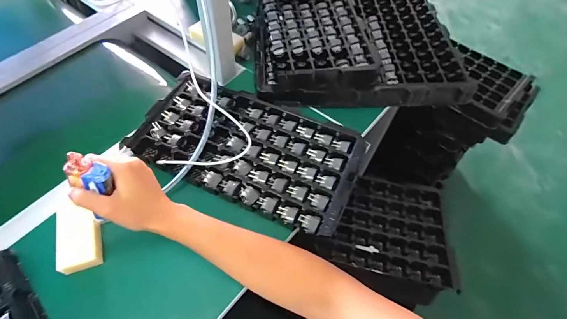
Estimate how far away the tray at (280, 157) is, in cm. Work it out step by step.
Edges: (145, 116), (351, 190)
Actual size: about 36.6 cm
Apparent size = sqrt((351 - 145)^2 + (190 - 116)^2) = 219 px
Focal length: about 310 px
Depth = focal length * actual size / apparent size = 310 * 36.6 / 219 = 51.8 cm
